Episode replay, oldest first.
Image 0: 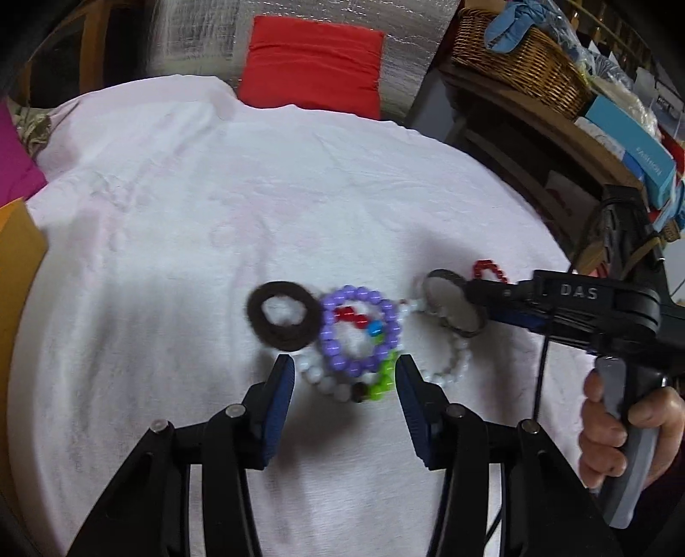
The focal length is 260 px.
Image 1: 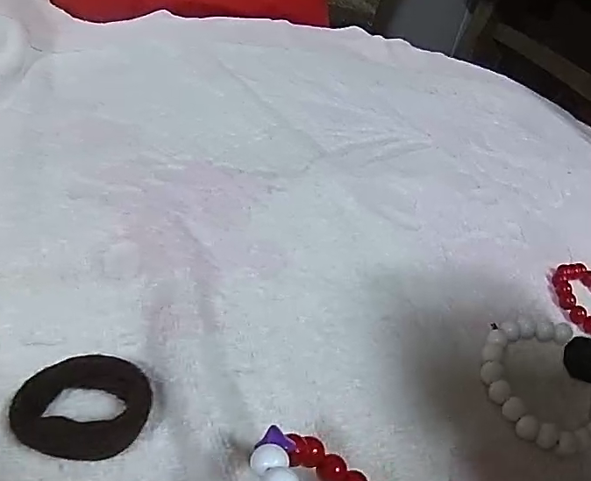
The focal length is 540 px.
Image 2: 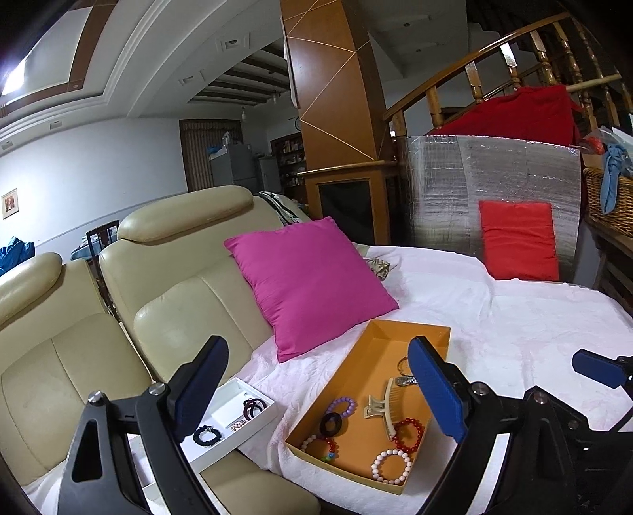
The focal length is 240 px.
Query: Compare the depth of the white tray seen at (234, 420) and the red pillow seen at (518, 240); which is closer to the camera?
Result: The white tray.
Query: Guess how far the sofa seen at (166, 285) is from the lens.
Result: Around 583 mm.
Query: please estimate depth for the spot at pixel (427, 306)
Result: Around 708 mm.
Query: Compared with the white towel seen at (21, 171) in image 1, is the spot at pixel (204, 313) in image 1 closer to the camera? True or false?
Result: True.
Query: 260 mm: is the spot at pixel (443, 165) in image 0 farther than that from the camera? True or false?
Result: True.
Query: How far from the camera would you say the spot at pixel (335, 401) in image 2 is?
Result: Around 434 mm.
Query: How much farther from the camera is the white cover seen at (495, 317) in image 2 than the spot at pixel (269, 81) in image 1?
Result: 124 mm.
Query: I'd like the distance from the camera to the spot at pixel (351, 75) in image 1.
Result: Around 492 mm.
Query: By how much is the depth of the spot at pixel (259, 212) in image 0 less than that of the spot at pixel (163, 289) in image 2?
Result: 371 mm.
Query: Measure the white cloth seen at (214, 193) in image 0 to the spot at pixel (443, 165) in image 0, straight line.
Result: Around 401 mm.
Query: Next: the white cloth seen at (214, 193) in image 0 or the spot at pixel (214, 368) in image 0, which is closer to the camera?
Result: The spot at pixel (214, 368) in image 0.
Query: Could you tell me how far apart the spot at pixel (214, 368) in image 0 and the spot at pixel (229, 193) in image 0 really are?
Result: Around 159 mm.
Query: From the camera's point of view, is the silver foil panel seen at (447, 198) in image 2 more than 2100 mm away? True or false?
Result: False.
